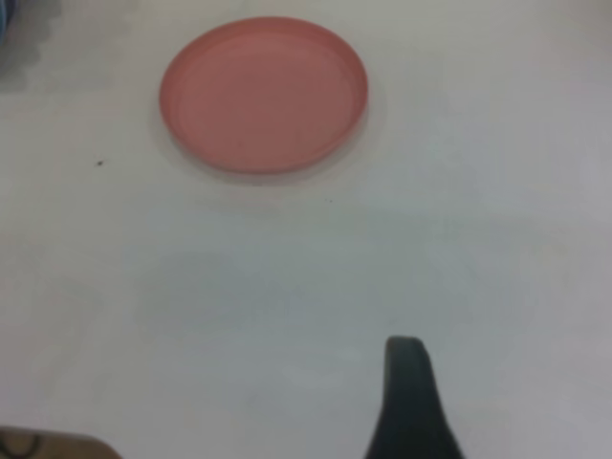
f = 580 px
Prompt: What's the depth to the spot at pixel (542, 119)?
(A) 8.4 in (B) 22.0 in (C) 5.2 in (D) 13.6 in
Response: (B) 22.0 in

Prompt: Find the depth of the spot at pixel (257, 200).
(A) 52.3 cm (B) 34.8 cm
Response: (A) 52.3 cm

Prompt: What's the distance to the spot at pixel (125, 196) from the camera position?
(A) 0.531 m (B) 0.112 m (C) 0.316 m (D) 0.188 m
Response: (A) 0.531 m

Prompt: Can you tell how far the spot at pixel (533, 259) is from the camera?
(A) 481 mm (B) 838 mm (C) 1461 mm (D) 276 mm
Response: (A) 481 mm

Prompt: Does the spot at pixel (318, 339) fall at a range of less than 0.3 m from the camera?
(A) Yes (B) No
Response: (B) No

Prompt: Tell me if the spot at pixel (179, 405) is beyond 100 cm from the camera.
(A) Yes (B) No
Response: (B) No

